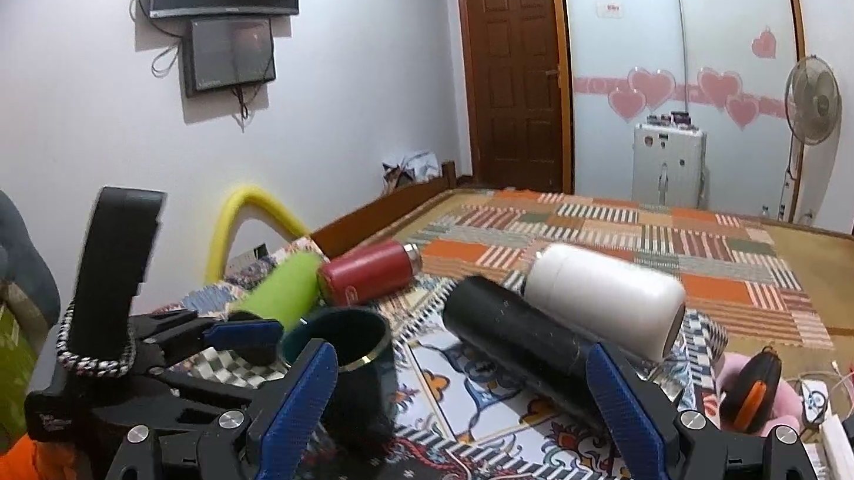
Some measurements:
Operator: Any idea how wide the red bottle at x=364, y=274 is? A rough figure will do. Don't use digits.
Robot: sixty-four millimetres
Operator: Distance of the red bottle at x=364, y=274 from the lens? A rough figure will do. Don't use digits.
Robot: four hundred eight millimetres
